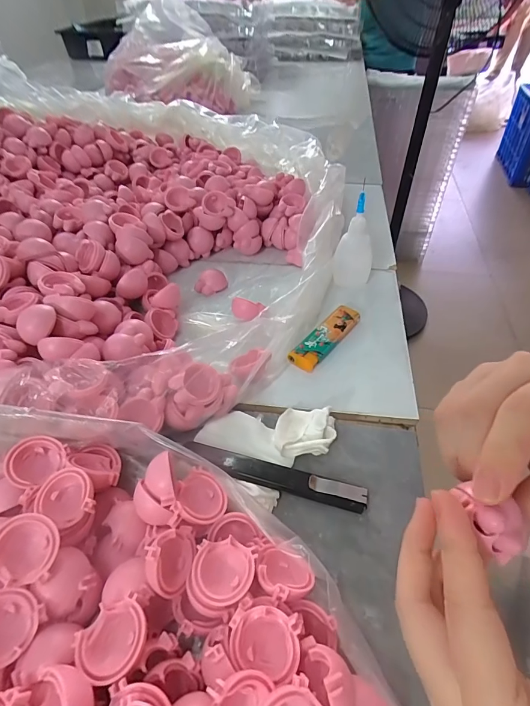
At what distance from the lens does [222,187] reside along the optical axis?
0.44 metres

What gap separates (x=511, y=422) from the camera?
15.6cm

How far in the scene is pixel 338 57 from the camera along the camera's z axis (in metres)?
1.31

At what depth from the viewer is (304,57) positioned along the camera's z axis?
1.30 m

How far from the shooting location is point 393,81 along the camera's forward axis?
1432 millimetres

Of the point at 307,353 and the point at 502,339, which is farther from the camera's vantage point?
the point at 502,339

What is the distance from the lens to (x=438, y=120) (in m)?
1.38

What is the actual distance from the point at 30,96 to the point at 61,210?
0.34 meters

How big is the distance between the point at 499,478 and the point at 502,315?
193.5cm

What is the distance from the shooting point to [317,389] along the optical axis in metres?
0.29

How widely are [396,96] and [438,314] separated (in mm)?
898

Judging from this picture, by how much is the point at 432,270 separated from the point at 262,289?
1.63m

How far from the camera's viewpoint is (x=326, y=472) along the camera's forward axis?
0.806ft

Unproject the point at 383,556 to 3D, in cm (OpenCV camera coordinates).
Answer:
(6.6, 11.4, 21.1)

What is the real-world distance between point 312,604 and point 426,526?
6.6 cm

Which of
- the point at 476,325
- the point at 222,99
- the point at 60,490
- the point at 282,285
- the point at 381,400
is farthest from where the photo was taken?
the point at 476,325

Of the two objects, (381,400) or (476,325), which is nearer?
(381,400)

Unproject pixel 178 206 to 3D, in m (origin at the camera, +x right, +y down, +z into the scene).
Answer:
(-0.092, -0.155, 0.402)

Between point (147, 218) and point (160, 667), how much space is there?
34.4 centimetres

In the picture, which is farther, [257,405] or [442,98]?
[442,98]

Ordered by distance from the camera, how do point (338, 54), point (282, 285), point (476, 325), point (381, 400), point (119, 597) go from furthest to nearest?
point (476, 325) → point (338, 54) → point (282, 285) → point (381, 400) → point (119, 597)

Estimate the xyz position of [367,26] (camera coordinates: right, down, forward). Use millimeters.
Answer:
(391, -1249, 1448)

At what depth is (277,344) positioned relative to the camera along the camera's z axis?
0.30 meters
